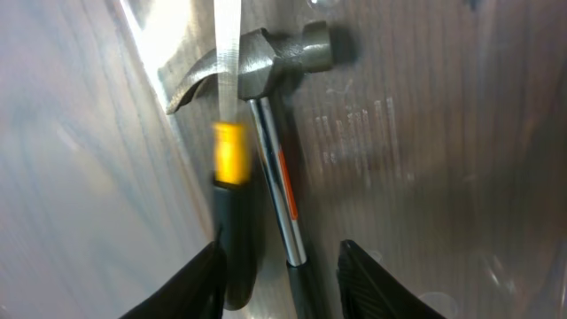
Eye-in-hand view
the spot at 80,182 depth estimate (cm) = 16.1
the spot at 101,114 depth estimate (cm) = 14.2
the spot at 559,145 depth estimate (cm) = 10.9
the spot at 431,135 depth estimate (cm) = 11.6
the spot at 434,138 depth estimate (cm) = 11.7
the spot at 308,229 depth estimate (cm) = 14.5
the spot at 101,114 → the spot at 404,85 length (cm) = 14.0
